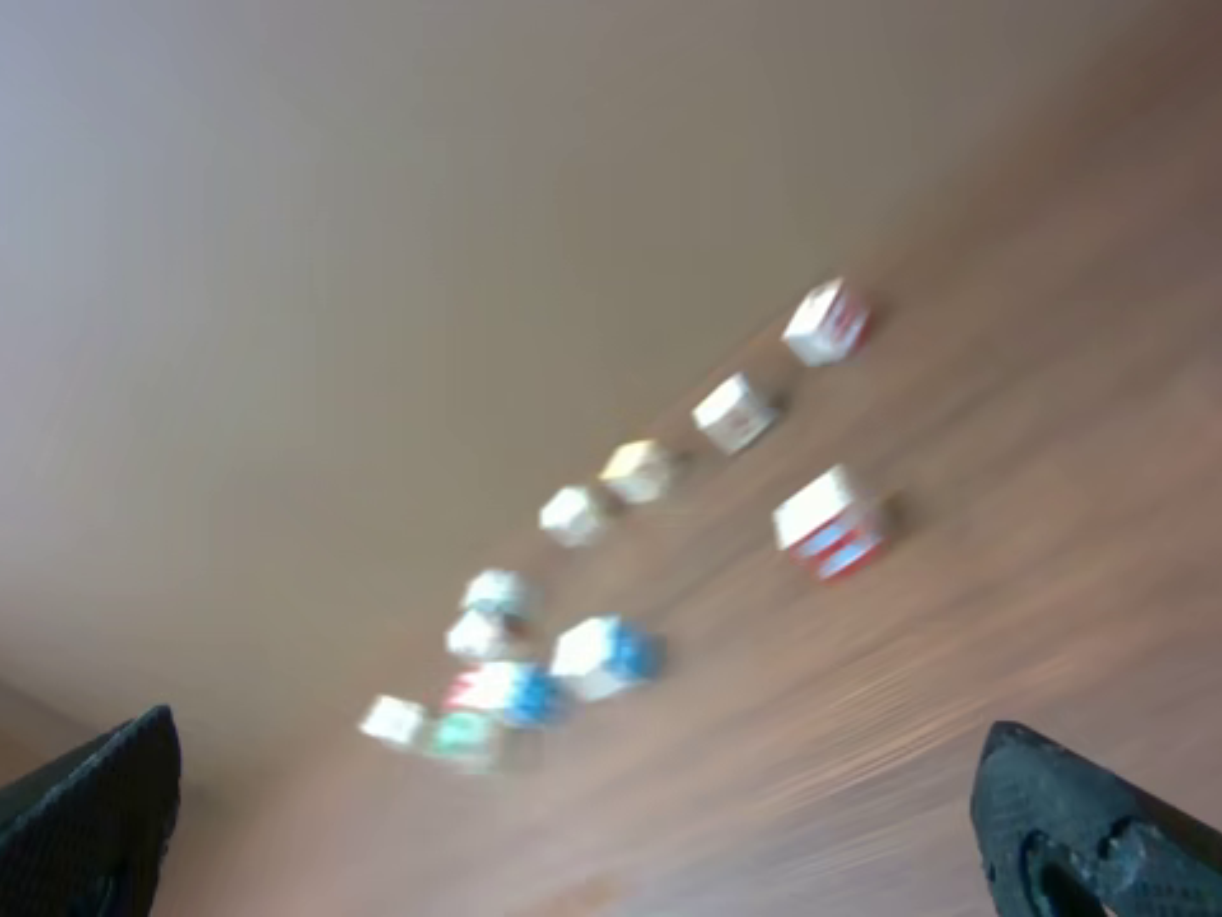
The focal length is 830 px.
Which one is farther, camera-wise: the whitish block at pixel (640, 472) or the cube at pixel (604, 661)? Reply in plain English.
Of the whitish block at pixel (640, 472) and the cube at pixel (604, 661), the more distant from the viewpoint is the whitish block.
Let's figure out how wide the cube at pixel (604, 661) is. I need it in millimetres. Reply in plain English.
From the image, the width of the cube at pixel (604, 661) is estimated at 55 millimetres.
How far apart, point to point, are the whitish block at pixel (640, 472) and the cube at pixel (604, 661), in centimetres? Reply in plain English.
The actual distance between the whitish block at pixel (640, 472) and the cube at pixel (604, 661) is close to 16.1 centimetres.
